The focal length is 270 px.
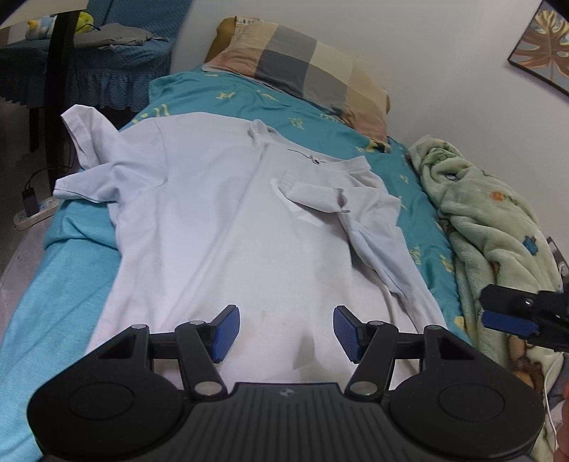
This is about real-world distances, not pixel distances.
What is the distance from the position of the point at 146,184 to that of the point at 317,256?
0.195 metres

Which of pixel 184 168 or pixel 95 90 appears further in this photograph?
pixel 95 90

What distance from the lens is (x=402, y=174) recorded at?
2.567 ft

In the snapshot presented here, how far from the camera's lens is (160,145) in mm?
304

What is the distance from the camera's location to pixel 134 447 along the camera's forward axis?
3.5 centimetres

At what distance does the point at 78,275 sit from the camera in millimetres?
173

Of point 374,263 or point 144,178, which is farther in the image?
point 374,263

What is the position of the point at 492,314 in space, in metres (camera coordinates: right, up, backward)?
(0.204, -0.065, -0.200)

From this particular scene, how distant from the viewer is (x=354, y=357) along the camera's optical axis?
0.104 m

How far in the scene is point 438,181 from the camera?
2.568 ft

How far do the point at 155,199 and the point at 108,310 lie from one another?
126 millimetres

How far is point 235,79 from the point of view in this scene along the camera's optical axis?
656mm

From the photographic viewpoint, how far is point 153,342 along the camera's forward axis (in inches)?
3.37

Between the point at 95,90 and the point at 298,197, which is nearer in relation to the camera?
the point at 298,197

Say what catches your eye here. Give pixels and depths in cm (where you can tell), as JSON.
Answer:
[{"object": "dark table leg", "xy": [59, 89]}, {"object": "white short-sleeved shirt", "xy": [221, 227], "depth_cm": 25.3}, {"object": "crumpled green fleece blanket", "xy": [498, 227], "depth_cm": 47.4}, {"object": "checked pillow", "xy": [306, 68], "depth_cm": 79.3}, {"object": "teal bed sheet", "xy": [71, 277], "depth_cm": 16.9}, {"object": "blue covered chair", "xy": [92, 71], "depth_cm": 52.9}]

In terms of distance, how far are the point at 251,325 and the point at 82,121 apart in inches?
13.48

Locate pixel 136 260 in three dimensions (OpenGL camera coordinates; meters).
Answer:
(-0.114, -0.009, -0.178)

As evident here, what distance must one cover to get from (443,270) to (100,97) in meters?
1.127
